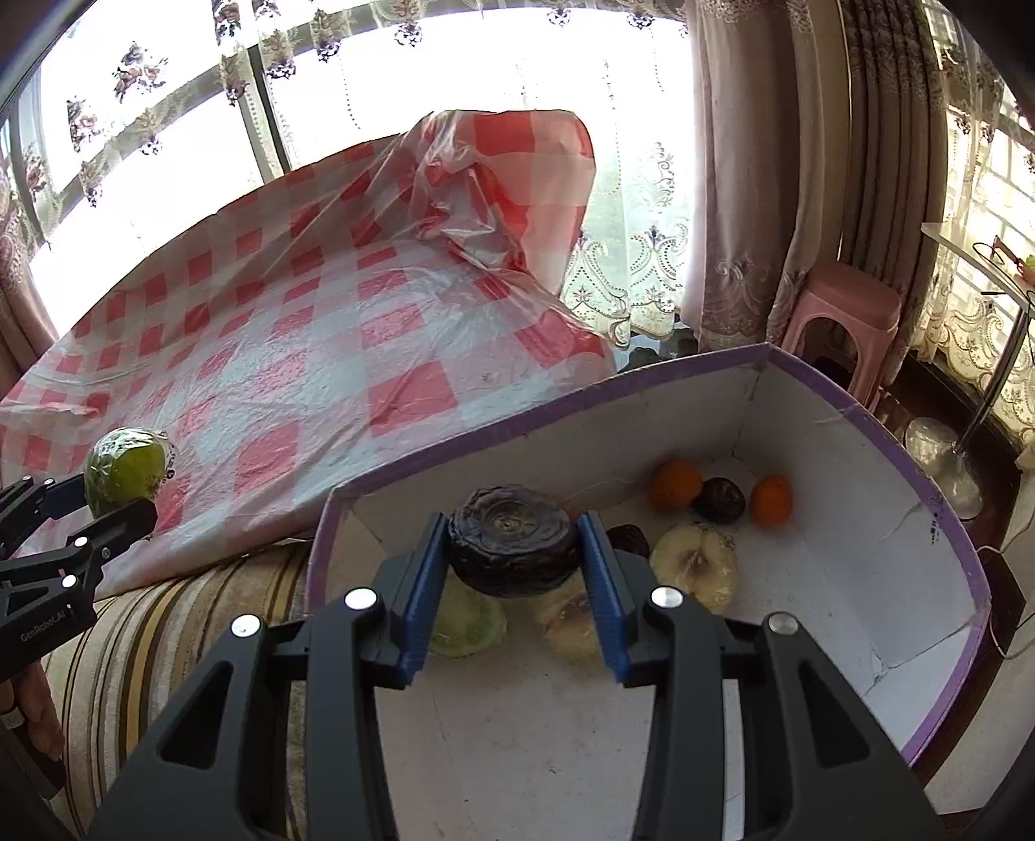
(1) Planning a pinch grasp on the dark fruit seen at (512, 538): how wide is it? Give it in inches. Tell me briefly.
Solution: Maybe 1.4 inches.
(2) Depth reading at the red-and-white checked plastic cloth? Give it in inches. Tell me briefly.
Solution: Maybe 14.4 inches.
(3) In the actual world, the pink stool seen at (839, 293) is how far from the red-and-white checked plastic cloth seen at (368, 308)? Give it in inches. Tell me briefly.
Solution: Somewhere around 39.3 inches.
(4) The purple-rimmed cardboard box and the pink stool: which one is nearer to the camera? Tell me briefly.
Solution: Going with the purple-rimmed cardboard box.
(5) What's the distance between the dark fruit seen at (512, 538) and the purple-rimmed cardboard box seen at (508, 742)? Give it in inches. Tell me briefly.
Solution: approx 7.0 inches
